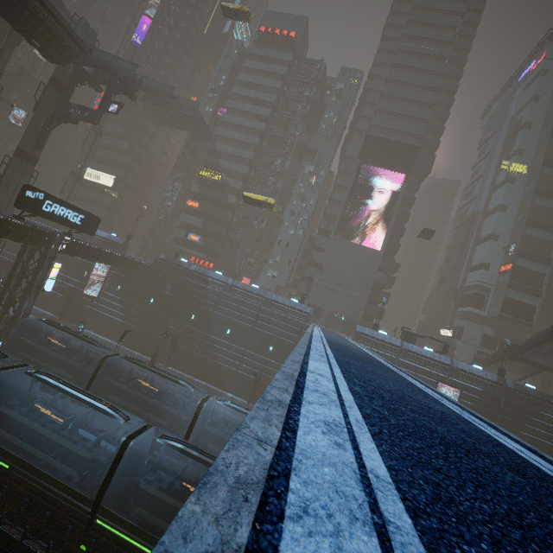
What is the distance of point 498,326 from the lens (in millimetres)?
50156

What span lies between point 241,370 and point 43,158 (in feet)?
238

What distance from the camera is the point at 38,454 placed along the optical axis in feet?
43.0

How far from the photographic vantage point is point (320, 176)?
170 ft

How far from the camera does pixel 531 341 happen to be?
33.9 meters

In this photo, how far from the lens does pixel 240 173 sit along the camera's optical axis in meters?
51.1

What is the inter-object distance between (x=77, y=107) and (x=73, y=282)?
23608mm

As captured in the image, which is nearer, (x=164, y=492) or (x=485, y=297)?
(x=164, y=492)

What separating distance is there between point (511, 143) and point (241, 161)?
56260mm

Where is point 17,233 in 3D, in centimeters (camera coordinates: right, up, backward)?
(-2236, 370, -2389)

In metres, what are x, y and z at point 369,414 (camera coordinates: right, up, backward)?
(1.15, -1.71, -3.43)

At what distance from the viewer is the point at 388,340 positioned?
3475cm

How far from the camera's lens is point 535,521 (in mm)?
2143

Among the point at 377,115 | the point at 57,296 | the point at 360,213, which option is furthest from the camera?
the point at 360,213

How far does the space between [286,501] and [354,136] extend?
6129cm

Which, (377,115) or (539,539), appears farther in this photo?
(377,115)

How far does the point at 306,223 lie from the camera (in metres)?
50.8

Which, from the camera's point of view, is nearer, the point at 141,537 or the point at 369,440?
the point at 369,440

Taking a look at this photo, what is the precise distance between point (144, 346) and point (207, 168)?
3374cm

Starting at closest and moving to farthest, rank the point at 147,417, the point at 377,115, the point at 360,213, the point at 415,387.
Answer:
1. the point at 415,387
2. the point at 147,417
3. the point at 377,115
4. the point at 360,213

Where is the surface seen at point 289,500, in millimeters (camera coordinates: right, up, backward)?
(68, -1140, -1406)

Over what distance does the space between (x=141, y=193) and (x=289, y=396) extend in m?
70.7

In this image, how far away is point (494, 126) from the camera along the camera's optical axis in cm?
6925
